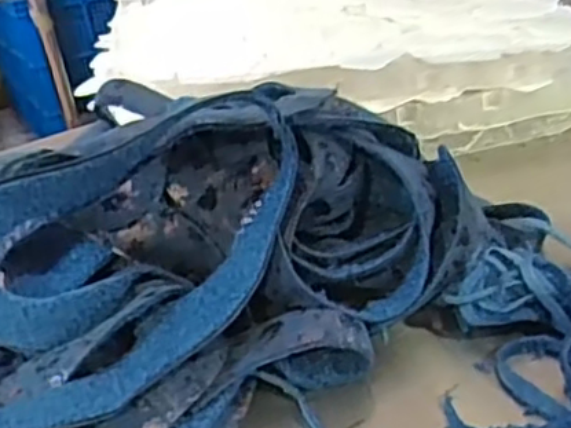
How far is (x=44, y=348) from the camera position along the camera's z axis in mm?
476

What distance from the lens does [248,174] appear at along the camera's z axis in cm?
52.7

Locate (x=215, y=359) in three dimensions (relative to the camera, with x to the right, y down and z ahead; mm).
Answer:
(-40, 86, 473)

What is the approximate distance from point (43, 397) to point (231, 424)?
106mm

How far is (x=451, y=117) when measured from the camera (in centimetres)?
71.3

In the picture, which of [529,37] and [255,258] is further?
[529,37]

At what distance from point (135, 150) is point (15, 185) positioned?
2.68 inches

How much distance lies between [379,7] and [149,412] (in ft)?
1.668

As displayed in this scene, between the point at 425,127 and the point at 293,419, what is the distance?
334mm

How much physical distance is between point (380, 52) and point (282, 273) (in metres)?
0.292

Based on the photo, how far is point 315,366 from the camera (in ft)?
1.645

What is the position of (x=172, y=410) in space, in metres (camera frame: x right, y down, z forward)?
(-0.061, 0.108, 0.443)

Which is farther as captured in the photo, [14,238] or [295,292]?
[14,238]

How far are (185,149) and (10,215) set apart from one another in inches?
5.03

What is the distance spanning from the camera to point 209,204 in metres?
0.532

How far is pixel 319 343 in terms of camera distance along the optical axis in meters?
0.467

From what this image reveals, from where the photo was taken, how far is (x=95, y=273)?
22.05 inches

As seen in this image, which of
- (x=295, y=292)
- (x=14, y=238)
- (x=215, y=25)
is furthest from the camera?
(x=215, y=25)

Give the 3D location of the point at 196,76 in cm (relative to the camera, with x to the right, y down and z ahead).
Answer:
(-7.3, -11.5, 67.9)

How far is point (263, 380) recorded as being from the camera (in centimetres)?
49.9

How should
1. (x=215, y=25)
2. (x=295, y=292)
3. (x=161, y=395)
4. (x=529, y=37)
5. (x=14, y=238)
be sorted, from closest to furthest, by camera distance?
1. (x=161, y=395)
2. (x=295, y=292)
3. (x=14, y=238)
4. (x=529, y=37)
5. (x=215, y=25)

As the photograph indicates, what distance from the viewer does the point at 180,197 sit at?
1.766 feet

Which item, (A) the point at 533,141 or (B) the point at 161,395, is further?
(A) the point at 533,141
